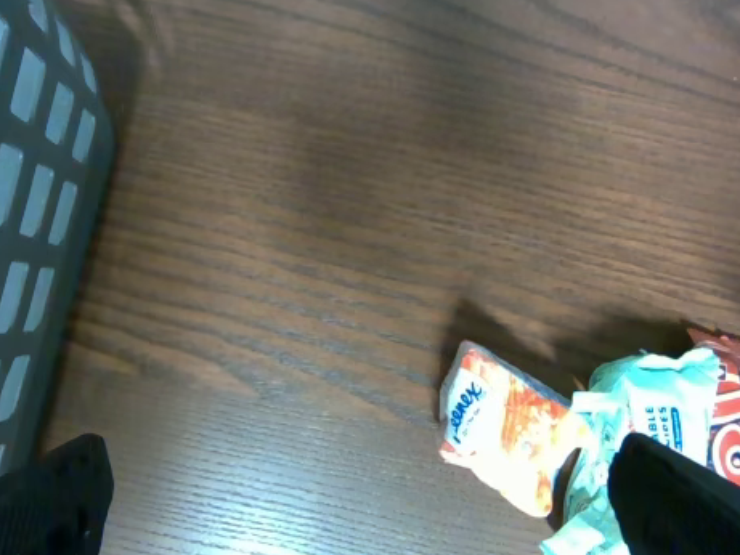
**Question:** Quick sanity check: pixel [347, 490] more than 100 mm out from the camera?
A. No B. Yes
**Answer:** B. Yes

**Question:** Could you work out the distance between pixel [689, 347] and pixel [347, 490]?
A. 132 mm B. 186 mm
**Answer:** B. 186 mm

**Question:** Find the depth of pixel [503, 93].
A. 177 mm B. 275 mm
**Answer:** B. 275 mm

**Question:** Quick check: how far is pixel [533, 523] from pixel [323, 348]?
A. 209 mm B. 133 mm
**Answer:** B. 133 mm

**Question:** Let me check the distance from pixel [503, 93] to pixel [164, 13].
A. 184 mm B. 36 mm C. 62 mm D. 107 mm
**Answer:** A. 184 mm

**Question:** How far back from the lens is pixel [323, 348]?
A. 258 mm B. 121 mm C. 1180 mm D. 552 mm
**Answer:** A. 258 mm

